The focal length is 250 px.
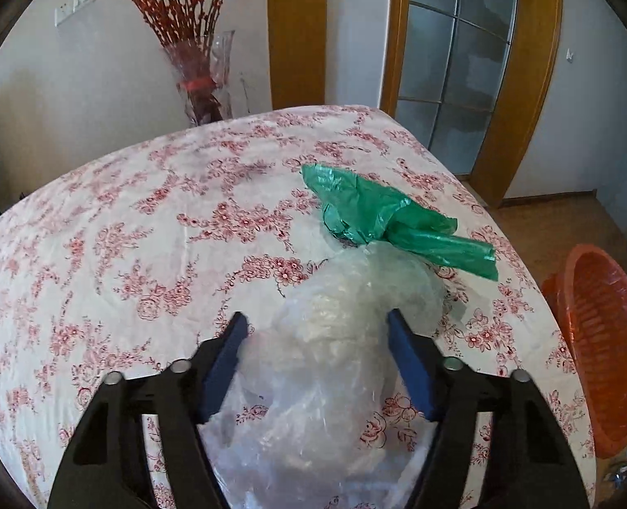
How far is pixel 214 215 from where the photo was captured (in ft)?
0.617

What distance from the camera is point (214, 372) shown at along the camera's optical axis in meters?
0.076

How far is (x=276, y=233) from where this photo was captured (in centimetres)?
17.5

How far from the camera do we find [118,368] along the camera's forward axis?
4.22 inches

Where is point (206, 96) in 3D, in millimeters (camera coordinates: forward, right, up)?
(358, -192, 280)

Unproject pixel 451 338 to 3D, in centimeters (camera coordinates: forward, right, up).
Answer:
(12.6, 7.9, -4.9)

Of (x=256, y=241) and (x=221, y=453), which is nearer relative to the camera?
(x=221, y=453)

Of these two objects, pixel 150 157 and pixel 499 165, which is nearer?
pixel 150 157

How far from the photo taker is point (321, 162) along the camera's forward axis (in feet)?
0.775

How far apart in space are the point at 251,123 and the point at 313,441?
1.139 feet

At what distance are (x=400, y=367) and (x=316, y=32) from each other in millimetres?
778

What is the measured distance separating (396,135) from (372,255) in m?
0.238

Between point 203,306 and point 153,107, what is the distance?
0.773 m

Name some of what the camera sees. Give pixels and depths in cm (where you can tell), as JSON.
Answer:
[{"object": "counter", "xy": [113, 237], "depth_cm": 17.3}, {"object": "clear plastic bag", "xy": [340, 312]}, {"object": "green bag", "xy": [385, 216], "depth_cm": 11.8}]

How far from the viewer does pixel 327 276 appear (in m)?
0.114

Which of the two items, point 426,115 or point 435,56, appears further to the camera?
point 426,115

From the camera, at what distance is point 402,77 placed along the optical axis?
0.921 m

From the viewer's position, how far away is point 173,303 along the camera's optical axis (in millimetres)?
139
